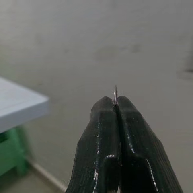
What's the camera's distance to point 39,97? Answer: 0.474 meters
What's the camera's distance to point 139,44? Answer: 0.449 meters
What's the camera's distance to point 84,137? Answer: 0.066 meters
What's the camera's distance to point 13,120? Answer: 0.400 meters
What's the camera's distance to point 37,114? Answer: 0.457 meters
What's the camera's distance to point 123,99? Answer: 0.091 meters
